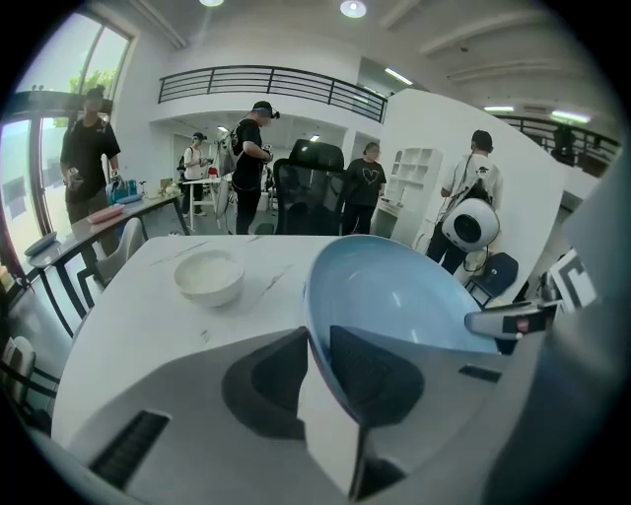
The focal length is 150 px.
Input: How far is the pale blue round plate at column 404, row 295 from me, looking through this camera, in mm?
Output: 152 mm.
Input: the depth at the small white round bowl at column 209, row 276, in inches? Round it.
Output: 8 in.
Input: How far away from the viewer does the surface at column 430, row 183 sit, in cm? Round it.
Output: 196 cm.
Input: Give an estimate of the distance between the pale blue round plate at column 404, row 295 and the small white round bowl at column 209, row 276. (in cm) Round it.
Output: 26 cm.
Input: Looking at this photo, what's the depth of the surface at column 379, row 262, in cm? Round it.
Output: 16 cm.
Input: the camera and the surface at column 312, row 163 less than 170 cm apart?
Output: Yep.
